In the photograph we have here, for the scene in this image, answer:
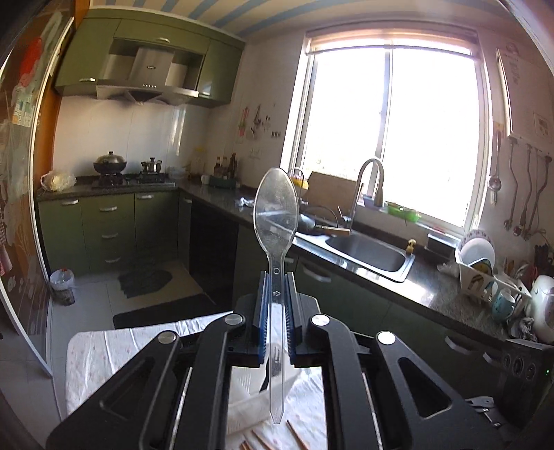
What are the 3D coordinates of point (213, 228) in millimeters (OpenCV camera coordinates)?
(-381, 12, 1289)

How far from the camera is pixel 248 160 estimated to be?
183.9 centimetres

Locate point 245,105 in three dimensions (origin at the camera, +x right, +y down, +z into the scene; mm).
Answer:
(-279, -1154, 1771)

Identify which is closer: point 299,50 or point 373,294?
point 373,294

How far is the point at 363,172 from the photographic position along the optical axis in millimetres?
1012

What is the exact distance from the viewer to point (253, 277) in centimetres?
106.1

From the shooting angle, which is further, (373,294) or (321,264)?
(321,264)

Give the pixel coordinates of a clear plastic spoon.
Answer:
(276, 222)

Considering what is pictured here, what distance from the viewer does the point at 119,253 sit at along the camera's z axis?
141.2 centimetres

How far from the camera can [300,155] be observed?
1598 millimetres

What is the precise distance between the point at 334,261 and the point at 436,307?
0.402 m

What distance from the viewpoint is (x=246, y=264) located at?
3.583ft

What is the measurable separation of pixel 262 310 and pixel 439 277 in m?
0.971

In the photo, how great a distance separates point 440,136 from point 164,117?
2.366 m

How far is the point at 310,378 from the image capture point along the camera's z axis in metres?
0.345

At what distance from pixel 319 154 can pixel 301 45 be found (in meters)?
1.020

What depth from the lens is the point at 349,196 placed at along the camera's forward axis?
1.207 metres

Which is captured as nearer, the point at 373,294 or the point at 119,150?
the point at 373,294
